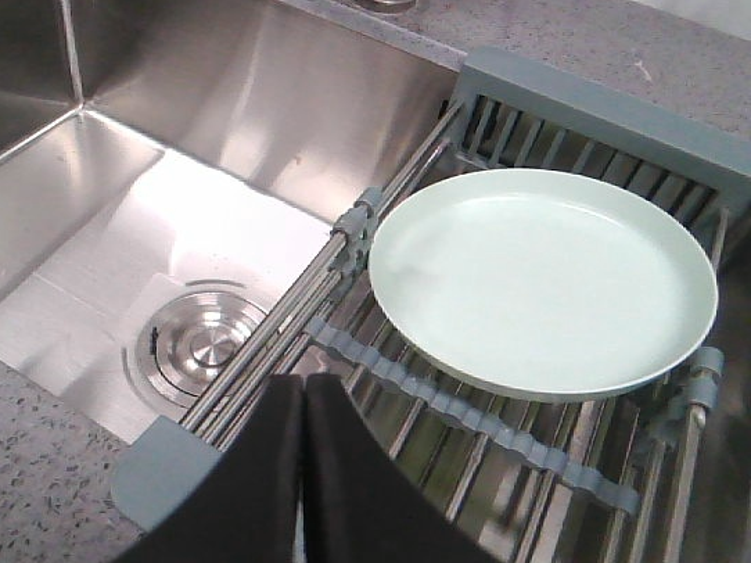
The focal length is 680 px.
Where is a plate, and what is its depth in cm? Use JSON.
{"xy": [542, 282], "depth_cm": 38.0}
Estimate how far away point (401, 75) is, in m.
0.49
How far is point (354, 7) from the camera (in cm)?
48.3
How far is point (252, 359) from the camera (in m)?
0.29
